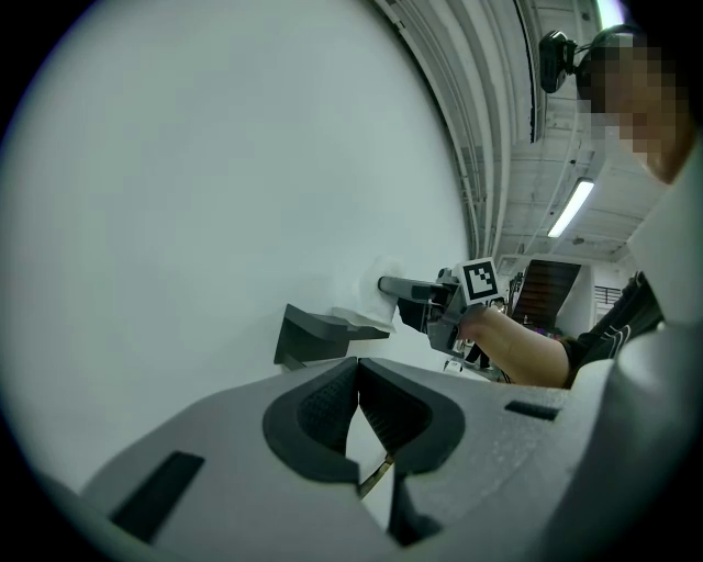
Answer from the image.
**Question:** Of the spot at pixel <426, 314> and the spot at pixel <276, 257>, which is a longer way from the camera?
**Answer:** I'd go with the spot at pixel <426, 314>.

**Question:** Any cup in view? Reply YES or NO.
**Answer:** NO

